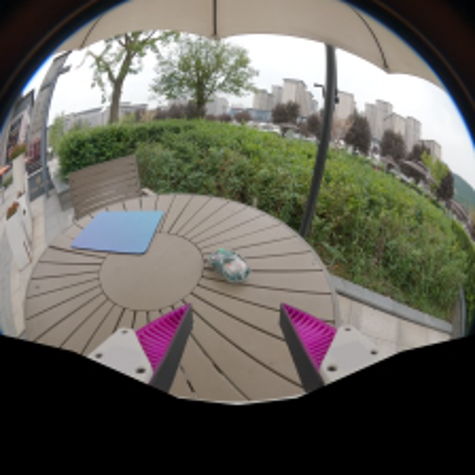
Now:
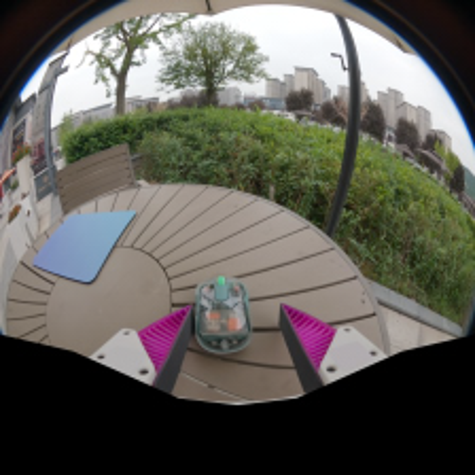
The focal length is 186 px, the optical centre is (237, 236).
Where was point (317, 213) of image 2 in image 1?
[294, 221]
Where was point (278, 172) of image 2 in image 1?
[261, 186]
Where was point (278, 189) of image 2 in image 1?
[261, 201]
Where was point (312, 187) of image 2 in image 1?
[291, 199]
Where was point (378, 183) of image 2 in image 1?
[351, 195]
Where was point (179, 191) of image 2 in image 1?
[191, 199]
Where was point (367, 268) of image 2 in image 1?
[341, 269]
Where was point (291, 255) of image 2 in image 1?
[270, 238]
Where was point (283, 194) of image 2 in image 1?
[265, 204]
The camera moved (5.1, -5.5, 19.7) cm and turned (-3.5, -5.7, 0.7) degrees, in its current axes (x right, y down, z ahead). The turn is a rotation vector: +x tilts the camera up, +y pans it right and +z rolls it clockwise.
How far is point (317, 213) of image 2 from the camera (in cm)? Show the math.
In image 1: (294, 221)
Lens distortion: too large to triangulate
Depth by eye ≈ 145.5 cm
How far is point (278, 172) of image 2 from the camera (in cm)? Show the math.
In image 1: (261, 186)
Lens distortion: small
Without the rotation = (261, 186) rotated by (3.5, 5.7, -0.7) degrees = (280, 172)
Disparity in x = 280 - 278 = 2 px, too small to triangulate
Depth by eye ≈ 154.9 cm
